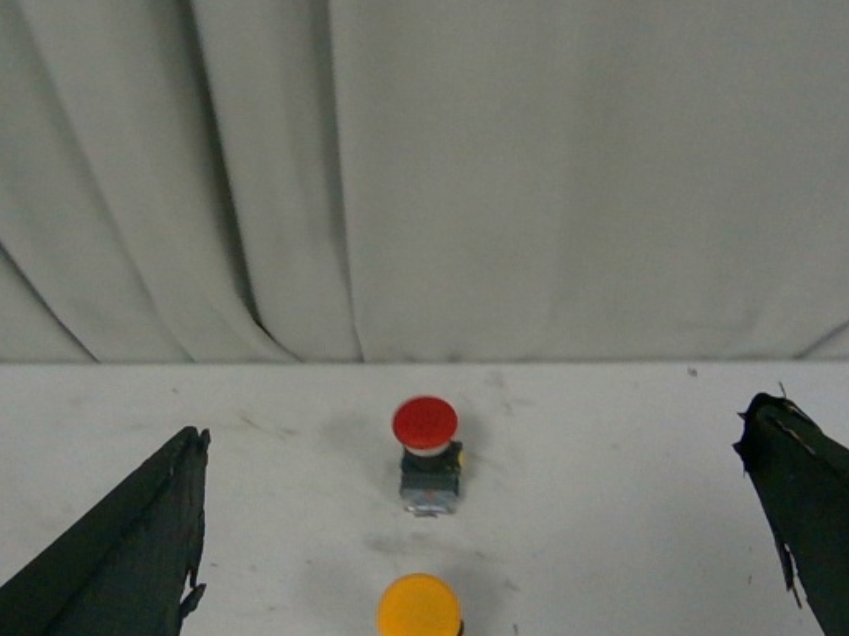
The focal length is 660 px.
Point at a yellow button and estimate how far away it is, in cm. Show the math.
Pixel: (420, 621)
Edges: (377, 621), (463, 621)
Size in the image = 463 - 377 = 86 px
Actual size: about 3.7 cm
Distance from the camera = focal length * actual size / size in the image = 660 * 3.7 / 86 = 28.4 cm
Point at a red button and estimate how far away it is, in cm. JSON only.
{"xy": [426, 453], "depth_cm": 37.1}
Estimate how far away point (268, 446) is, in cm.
45.9
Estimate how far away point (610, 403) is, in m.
0.459
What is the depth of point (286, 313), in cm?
48.0
